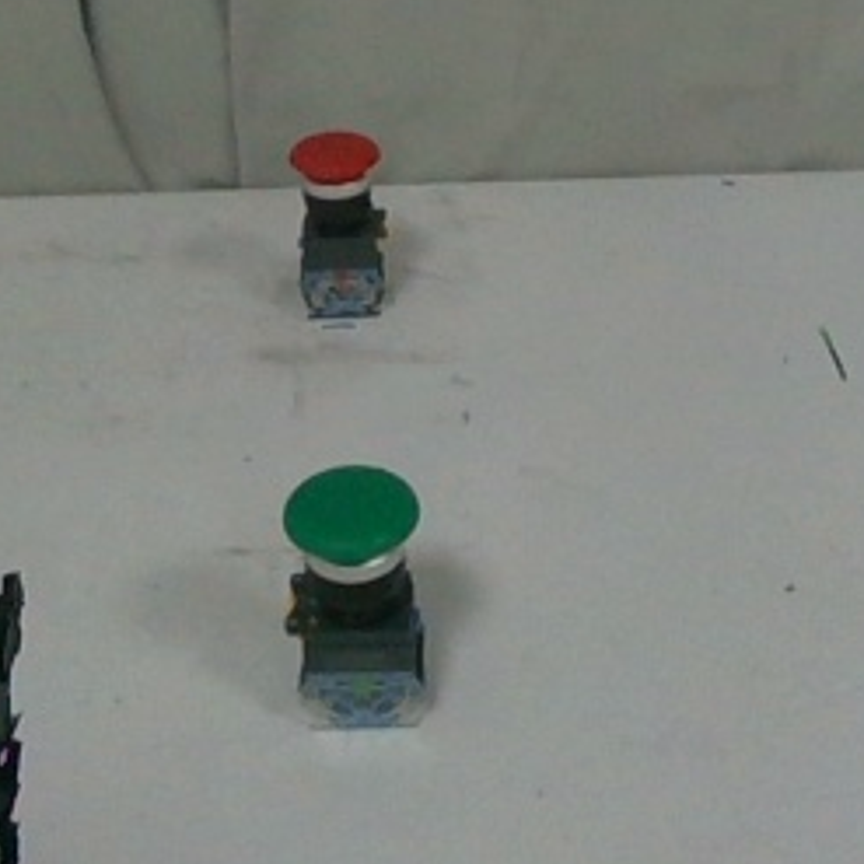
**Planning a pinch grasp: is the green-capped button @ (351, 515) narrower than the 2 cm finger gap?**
no

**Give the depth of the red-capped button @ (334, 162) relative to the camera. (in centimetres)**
Looks like 57.9 cm.

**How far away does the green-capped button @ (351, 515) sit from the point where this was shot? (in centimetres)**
I'd say 38.6 cm.

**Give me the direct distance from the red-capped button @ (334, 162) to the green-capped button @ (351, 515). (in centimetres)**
22.4 cm

